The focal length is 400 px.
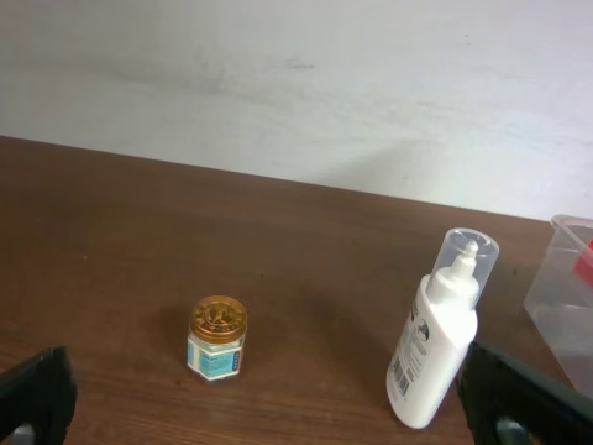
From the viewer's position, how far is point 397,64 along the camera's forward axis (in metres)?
0.553

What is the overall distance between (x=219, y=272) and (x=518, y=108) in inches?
18.36

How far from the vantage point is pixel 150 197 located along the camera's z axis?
1.726 ft

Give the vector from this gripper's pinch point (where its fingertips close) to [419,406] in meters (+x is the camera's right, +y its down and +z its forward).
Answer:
(0.088, 0.088, 0.175)

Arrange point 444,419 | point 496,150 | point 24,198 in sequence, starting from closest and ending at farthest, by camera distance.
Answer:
point 444,419
point 24,198
point 496,150

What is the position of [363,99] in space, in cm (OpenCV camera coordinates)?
(9.5, -17.5, 57.9)

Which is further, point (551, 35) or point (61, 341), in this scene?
point (551, 35)

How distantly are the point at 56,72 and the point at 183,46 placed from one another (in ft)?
0.693

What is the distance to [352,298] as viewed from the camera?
40.1 cm

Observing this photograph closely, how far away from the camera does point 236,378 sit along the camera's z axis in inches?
11.62

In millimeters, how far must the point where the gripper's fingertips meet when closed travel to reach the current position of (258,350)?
240

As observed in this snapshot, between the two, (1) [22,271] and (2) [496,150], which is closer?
(1) [22,271]

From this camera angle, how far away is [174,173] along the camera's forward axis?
60.2 centimetres

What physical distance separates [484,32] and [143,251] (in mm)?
501

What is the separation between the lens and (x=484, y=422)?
0.289 ft

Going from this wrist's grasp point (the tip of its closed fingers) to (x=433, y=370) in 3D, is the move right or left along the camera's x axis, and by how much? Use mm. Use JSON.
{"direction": "right", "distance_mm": 90}

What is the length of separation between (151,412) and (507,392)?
24.5 centimetres

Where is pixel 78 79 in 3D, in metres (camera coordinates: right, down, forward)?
(-0.335, -0.219, 0.593)

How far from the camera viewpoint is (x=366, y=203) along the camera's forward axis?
60.9 centimetres

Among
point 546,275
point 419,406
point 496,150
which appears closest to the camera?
point 419,406

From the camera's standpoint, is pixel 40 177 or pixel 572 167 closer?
pixel 40 177

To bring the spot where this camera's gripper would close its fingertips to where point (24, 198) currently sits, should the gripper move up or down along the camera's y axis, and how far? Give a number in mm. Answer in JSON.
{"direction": "up", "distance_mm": 64}

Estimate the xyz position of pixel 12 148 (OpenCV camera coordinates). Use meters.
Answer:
(-0.448, -0.116, 0.601)

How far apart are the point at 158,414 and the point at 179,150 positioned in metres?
0.458

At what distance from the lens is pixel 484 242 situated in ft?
0.811

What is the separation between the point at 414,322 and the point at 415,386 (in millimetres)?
43

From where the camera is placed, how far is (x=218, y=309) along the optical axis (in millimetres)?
280
